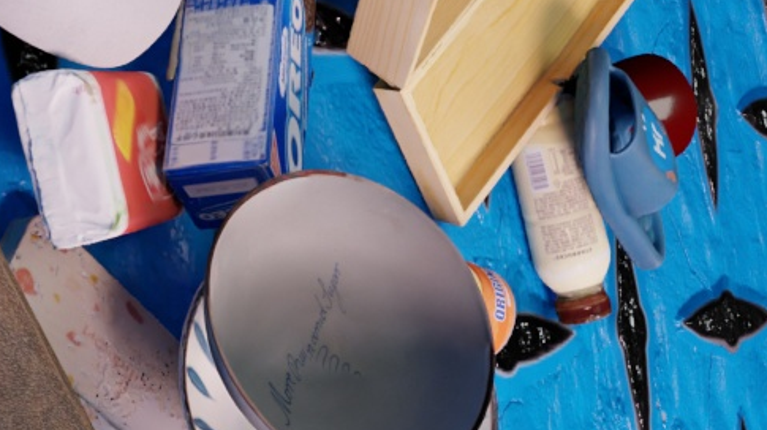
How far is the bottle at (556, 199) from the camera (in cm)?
104.2
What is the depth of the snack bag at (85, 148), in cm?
67.7
